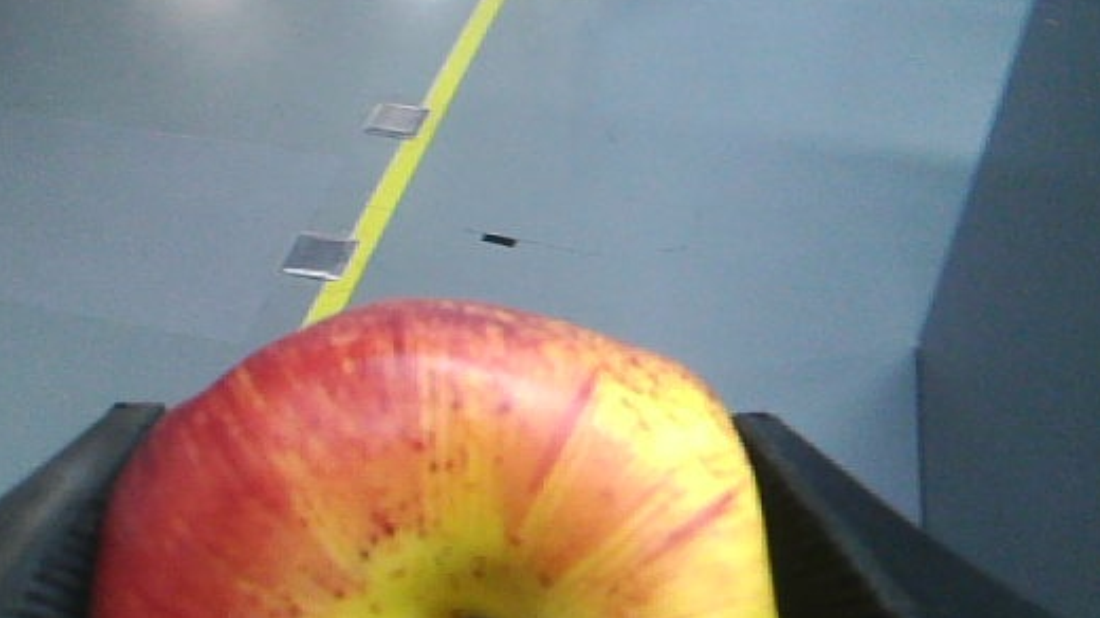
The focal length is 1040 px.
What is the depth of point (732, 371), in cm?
166.1
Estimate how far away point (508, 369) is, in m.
0.10
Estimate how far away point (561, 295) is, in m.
1.81
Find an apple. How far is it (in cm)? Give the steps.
Pixel: (445, 530)
Edge pixels: (102, 532), (762, 532)
Span in the image = 762 - 102 = 660 px
Real span ~ 6.1 cm
Distance = focal length * real span / span in the image = 1040 * 6.1 / 660 = 9.6 cm
